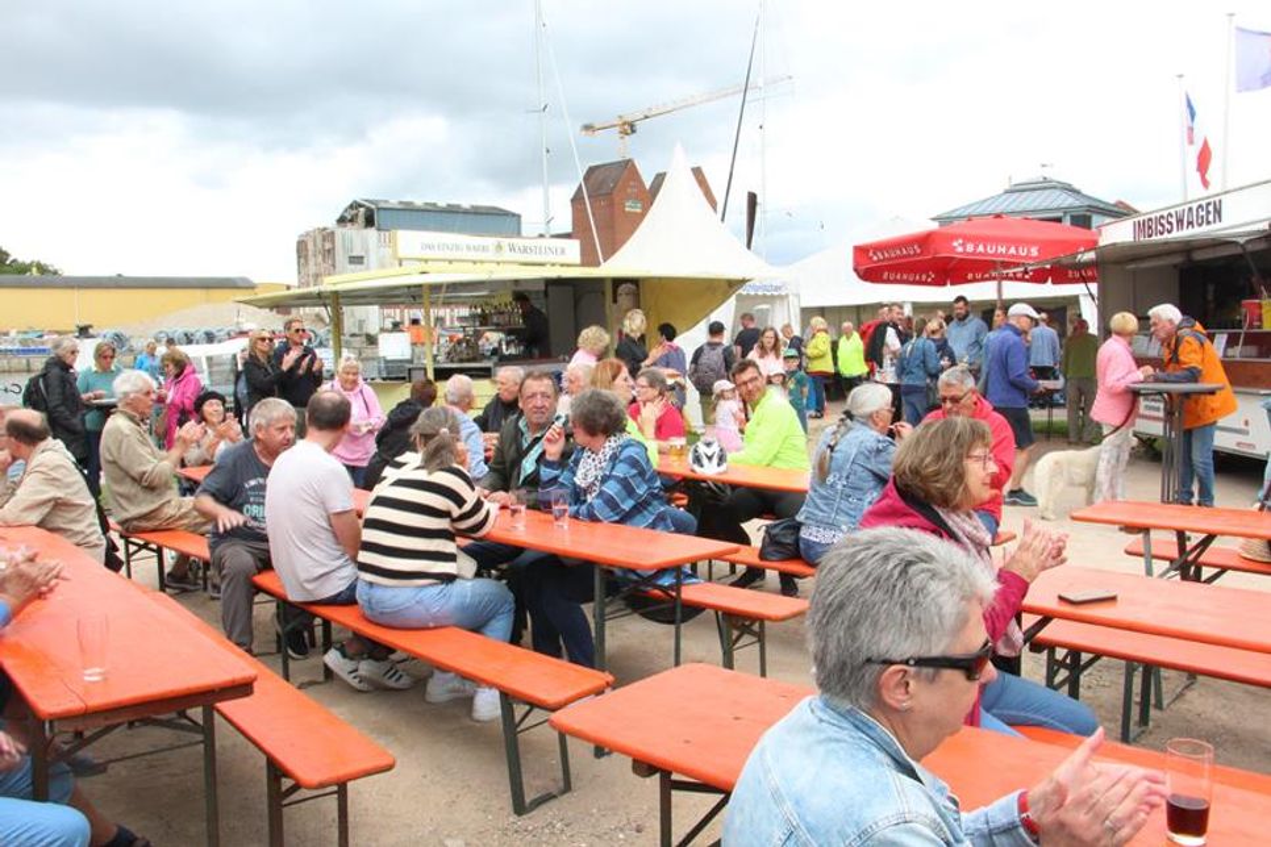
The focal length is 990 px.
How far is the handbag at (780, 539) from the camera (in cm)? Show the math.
Endpoints: (781, 519), (780, 561)
Actual size ≈ 20.6 cm
Size in pixels = √((781 - 780)² + (561 - 519)²) = 42 px
Depth = focal length · actual size / size in pixels = 990 · 20.6 / 42 = 485.6 cm
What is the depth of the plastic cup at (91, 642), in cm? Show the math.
Endpoints: (90, 610), (90, 683)
Actual size ≈ 19.6 cm
Size in pixels = 683 - 610 = 73 px
Depth = focal length · actual size / size in pixels = 990 · 19.6 / 73 = 265.8 cm
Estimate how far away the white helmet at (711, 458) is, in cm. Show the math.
Endpoints: (706, 437), (706, 475)
Actual size ≈ 22.5 cm
Size in pixels = 475 - 437 = 38 px
Depth = focal length · actual size / size in pixels = 990 · 22.5 / 38 = 586.2 cm
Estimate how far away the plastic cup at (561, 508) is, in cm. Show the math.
Endpoints: (560, 488), (559, 527)
Actual size ≈ 17.1 cm
Size in pixels = √((560 - 559)² + (527 - 488)²) = 39 px
Depth = focal length · actual size / size in pixels = 990 · 17.1 / 39 = 434.1 cm
